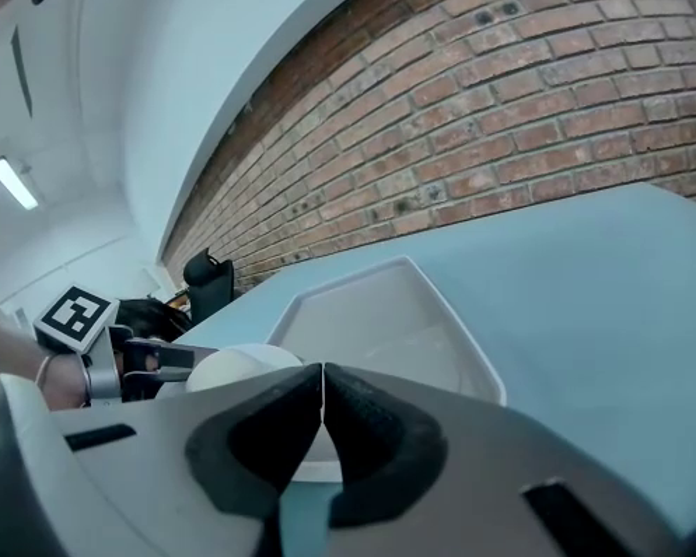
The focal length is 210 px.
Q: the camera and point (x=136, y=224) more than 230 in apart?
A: No
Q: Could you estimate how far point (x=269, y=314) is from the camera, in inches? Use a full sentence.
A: The z-distance from the camera to point (x=269, y=314) is 18.4 in.
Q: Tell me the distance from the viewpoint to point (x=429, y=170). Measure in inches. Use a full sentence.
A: The camera sees point (x=429, y=170) at a depth of 19.0 in.
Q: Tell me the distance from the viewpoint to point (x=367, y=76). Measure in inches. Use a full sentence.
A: From where the picture was taken, point (x=367, y=76) is about 16.4 in away.
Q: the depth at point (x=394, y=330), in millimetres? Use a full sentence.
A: Point (x=394, y=330) appears at a camera distance of 221 mm.
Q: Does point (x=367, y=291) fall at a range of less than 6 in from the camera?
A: No
